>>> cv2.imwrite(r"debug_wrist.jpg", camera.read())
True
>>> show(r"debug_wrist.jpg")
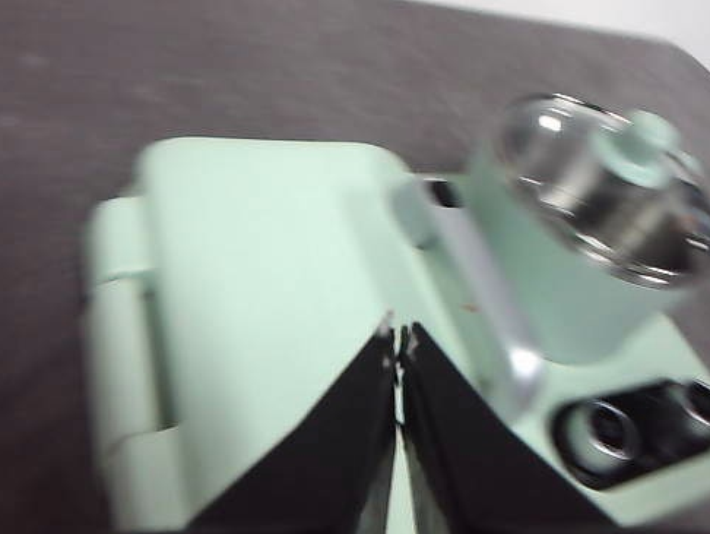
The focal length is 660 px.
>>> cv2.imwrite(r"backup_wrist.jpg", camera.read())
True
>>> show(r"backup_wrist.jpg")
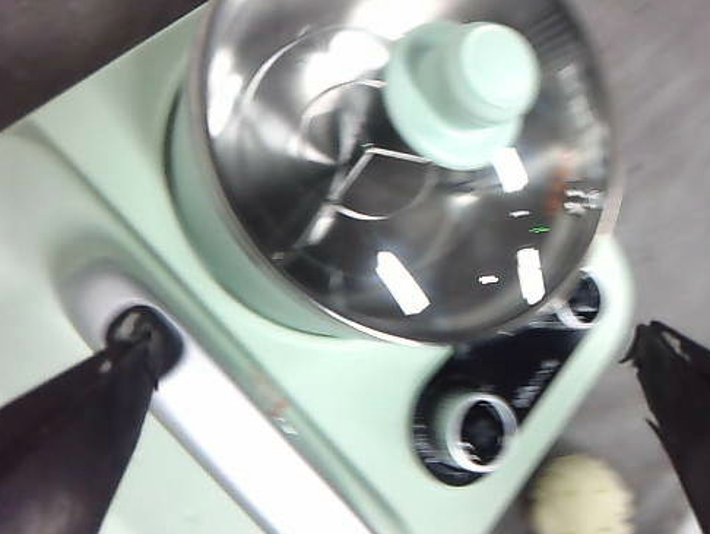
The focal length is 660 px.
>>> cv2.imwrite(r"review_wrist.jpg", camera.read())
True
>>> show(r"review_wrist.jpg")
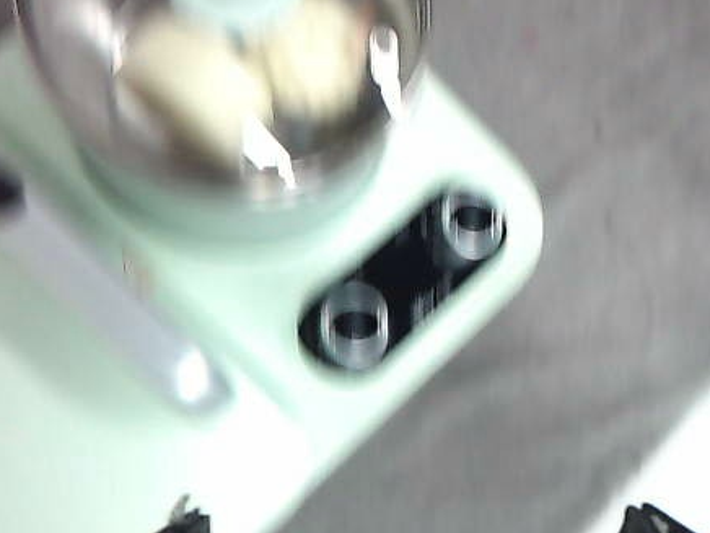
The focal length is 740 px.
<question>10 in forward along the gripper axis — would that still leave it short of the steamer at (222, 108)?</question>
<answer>No</answer>
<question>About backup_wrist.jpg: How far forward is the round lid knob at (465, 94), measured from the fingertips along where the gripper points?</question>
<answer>About 3.1 in</answer>
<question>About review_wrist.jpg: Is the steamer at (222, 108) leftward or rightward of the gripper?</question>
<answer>Left</answer>
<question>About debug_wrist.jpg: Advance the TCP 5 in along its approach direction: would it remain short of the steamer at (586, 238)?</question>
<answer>Yes</answer>
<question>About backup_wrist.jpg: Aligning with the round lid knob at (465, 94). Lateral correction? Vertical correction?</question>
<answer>0.7 in right, then 1.2 in up</answer>
